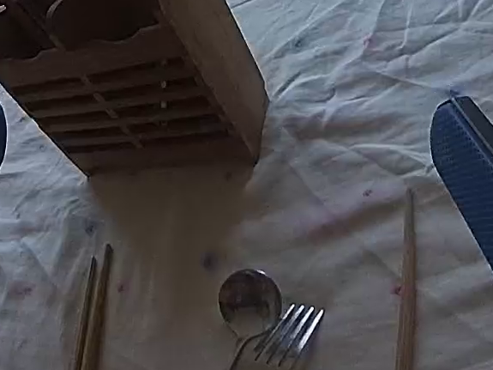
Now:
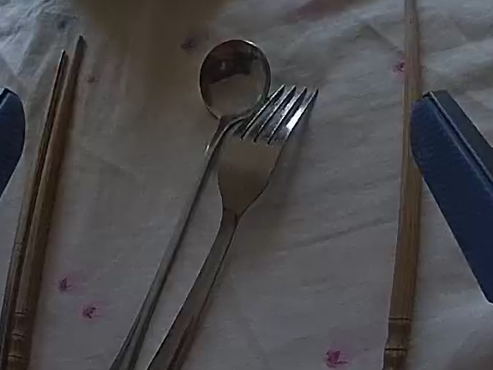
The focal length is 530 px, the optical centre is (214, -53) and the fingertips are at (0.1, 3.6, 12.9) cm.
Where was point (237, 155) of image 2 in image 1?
out of view
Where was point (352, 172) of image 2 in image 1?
out of view
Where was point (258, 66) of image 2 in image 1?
[271, 295]
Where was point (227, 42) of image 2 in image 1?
[242, 272]
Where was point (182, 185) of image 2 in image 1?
out of view
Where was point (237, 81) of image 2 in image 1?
[252, 311]
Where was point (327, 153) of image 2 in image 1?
[332, 368]
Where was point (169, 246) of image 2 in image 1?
out of view
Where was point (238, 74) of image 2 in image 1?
[253, 306]
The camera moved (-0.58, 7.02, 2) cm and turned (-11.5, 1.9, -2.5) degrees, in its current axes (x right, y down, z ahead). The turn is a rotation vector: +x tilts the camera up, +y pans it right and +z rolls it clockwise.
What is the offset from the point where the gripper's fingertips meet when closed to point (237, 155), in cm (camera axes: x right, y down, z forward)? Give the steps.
In image 1: out of view, so can't triangulate
Depth by eye: about 19.9 cm
Right of the camera: about 0.9 cm
Down from the camera: about 8.3 cm
Offset = (right, down, depth) - fingertips = (0.9, 8.3, 19.9) - (0.1, 3.6, 12.9) = (0.8, 4.7, 7.0) cm
Would closing now pinch that exact spot? no
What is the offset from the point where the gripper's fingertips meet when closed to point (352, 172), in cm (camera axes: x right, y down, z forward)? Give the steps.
In image 1: out of view, so can't triangulate
Depth by eye: about 18.1 cm
Right of the camera: about 5.2 cm
Down from the camera: about 8.4 cm
Offset = (right, down, depth) - fingertips = (5.2, 8.4, 18.1) - (0.1, 3.6, 12.9) = (5.1, 4.8, 5.2) cm
Would closing now pinch that exact spot? no
